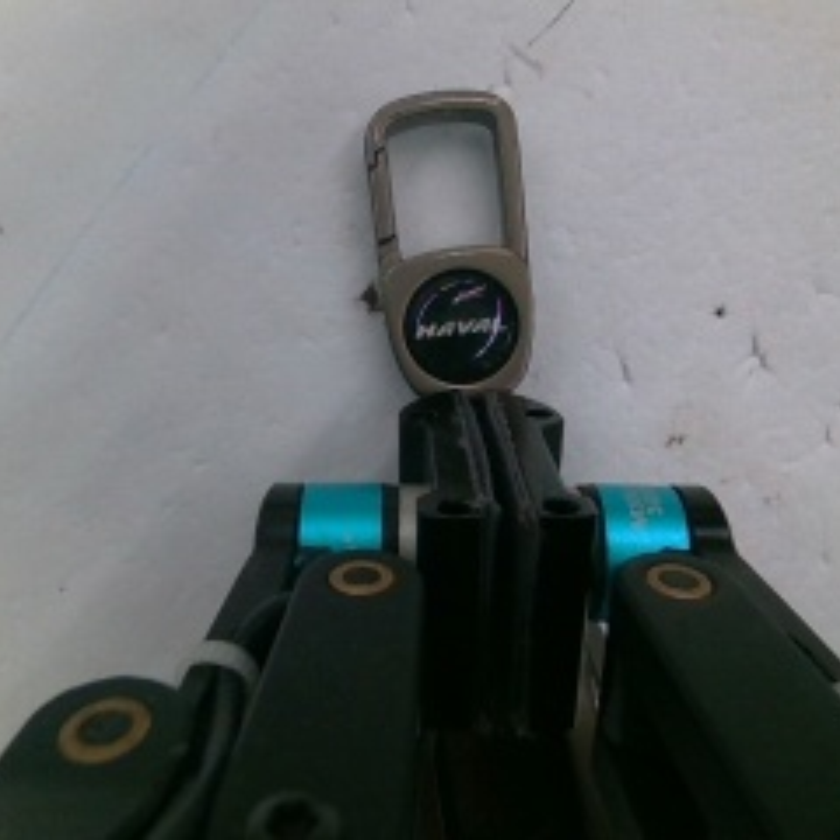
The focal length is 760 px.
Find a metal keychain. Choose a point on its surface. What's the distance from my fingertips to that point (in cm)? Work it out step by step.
Where the fingertips would meet: at (464, 470), depth ≈ 11.4 cm
Metal keychain: at (453, 292), depth ≈ 8.9 cm
Forward = object depth - fingertip depth = 8.9 - 11.4 = -2.5 cm
Right of the fingertips ≈ -0.3 cm
Down from the fingertips ≈ -2.2 cm
Distance = √(forward² + right² + down²) = √((-2.5)² + (-0.3)² + (-2.2)²) = 3.3 cm
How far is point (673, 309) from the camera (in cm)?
11.4
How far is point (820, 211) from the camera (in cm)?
11.3
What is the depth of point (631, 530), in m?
0.078
